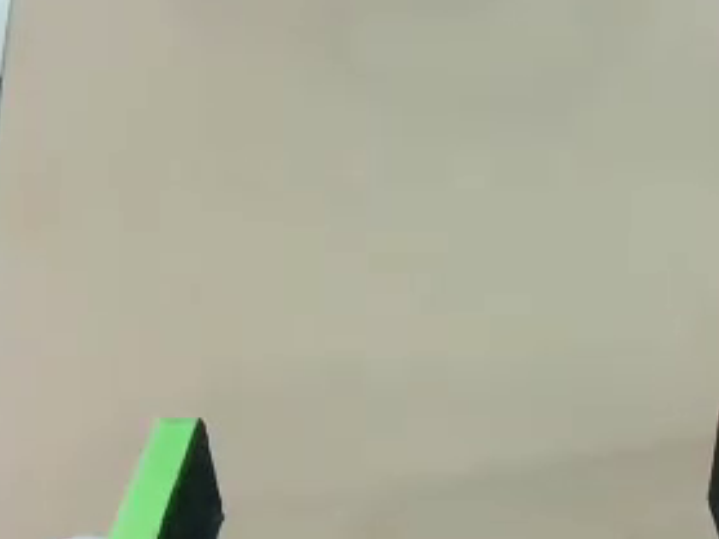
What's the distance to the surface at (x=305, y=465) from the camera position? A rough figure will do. 18 inches
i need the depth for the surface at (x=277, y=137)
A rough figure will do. 21 inches
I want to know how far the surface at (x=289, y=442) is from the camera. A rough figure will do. 19 inches
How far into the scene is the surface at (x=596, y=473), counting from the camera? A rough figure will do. 17 inches
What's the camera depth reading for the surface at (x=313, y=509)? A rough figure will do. 18 inches
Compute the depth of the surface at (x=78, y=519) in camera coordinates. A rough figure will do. 19 inches
